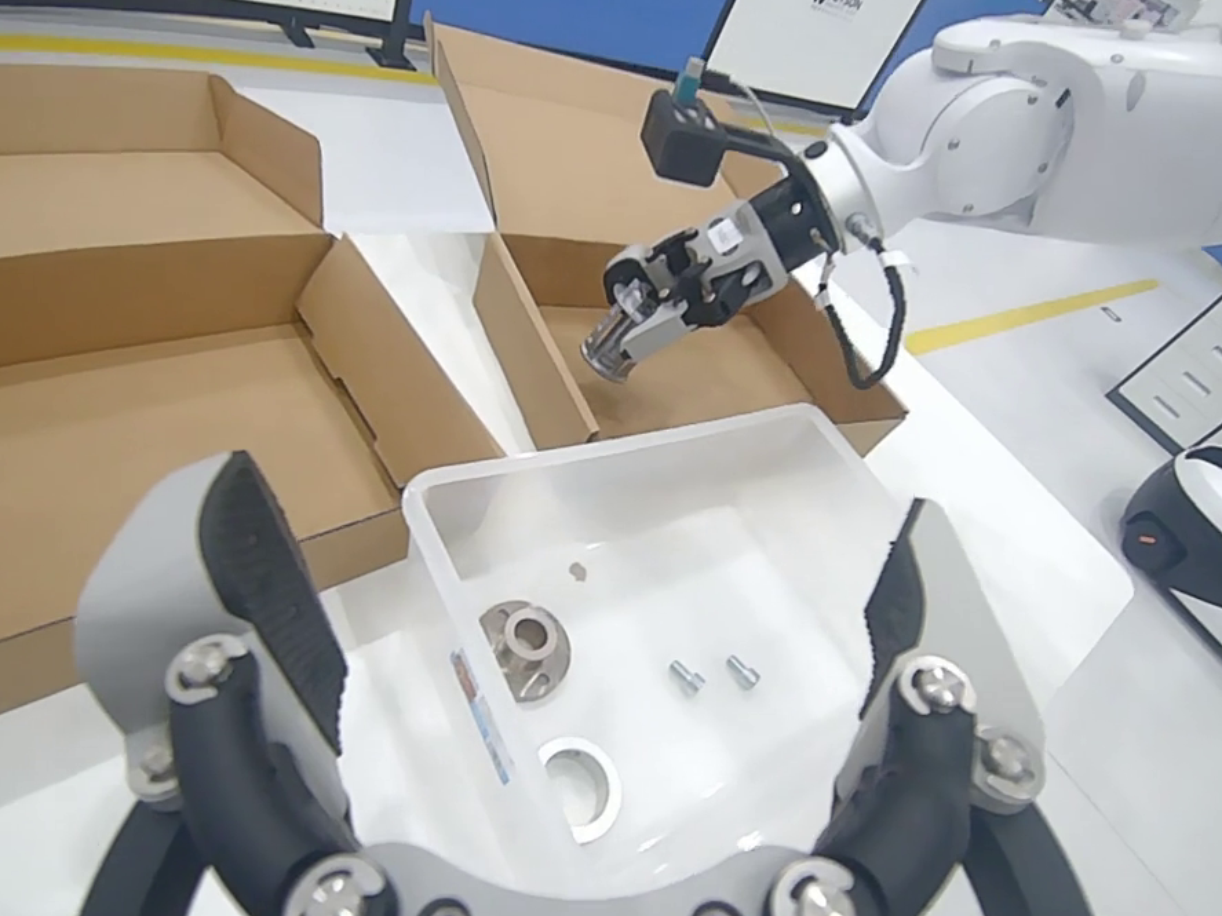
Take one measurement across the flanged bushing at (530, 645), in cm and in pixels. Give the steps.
Real span ~ 5.6 cm
Edge pixels: (509, 601), (552, 691)
Apparent span = sqrt((552 - 509)**2 + (691 - 601)**2) = 100 px
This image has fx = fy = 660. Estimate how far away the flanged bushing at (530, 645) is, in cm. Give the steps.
Distance from the camera = focal length * real span / apparent span = 660 * 5.6 / 100 = 37.0 cm
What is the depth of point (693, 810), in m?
0.352
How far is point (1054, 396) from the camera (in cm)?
211.9
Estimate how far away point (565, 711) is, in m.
0.366
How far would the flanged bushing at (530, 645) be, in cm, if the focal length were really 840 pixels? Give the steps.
Distance from the camera = focal length * real span / apparent span = 840 * 5.6 / 100 = 47.0 cm
